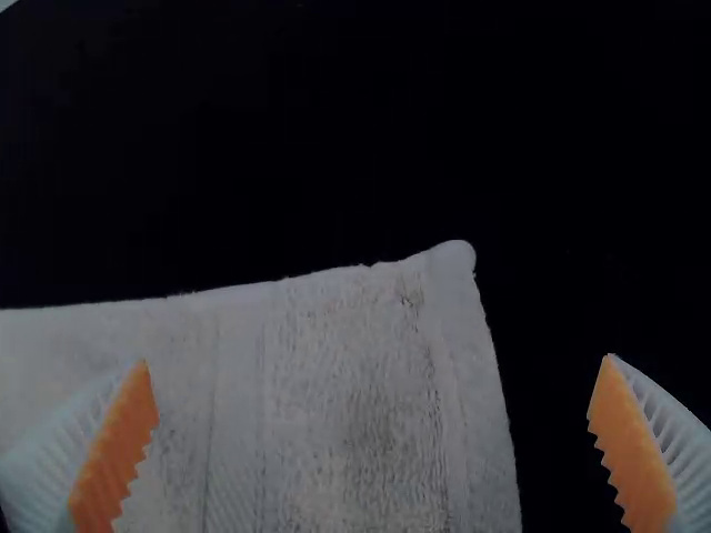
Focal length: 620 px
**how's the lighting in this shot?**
Dim, with a very dark background

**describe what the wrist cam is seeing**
A corner of a whitish towel with darker smudges lies on a black surface, with orange-and-white gripper fingers at the left and right edges.

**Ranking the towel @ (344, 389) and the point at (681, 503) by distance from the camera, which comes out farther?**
the towel @ (344, 389)

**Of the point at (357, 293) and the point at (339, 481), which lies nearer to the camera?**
the point at (339, 481)

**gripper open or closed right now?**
Open

